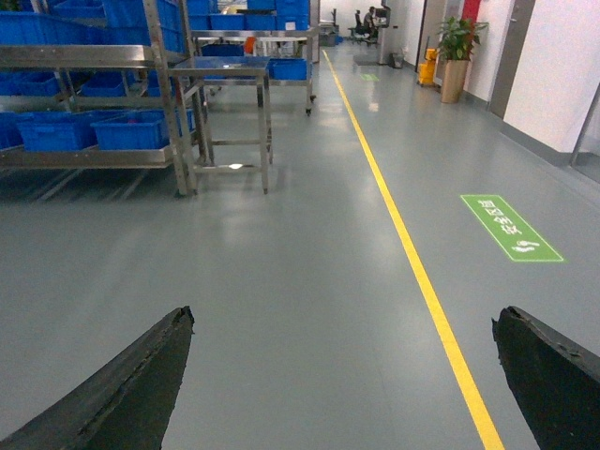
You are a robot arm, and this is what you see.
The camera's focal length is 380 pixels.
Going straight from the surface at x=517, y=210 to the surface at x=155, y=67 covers 2.29 meters.
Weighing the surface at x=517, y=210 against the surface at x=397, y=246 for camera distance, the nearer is the surface at x=397, y=246.
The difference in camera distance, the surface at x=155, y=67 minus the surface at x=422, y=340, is 0.62 meters.
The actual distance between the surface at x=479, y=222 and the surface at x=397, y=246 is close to 0.60 meters.
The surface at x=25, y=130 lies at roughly 2.15 meters from the camera.
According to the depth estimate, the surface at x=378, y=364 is 1.31 meters from the camera.
